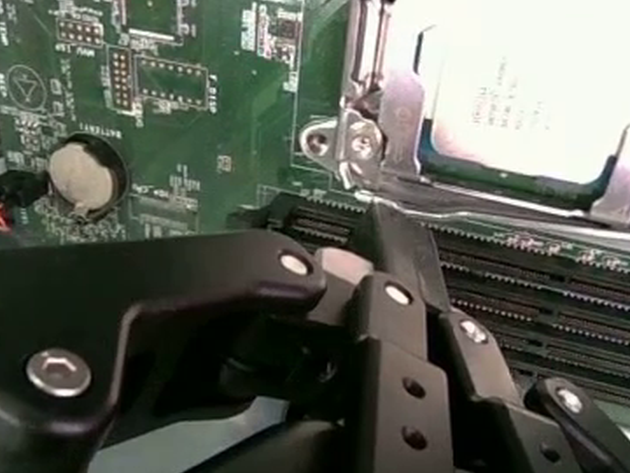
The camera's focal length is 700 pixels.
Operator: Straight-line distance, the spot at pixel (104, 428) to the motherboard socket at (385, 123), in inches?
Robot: 4.2 inches
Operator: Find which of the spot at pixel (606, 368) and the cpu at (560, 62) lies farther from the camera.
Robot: the spot at pixel (606, 368)
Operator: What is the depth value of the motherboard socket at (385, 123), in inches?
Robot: 6.4 inches
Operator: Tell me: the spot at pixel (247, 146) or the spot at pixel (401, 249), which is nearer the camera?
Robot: the spot at pixel (401, 249)
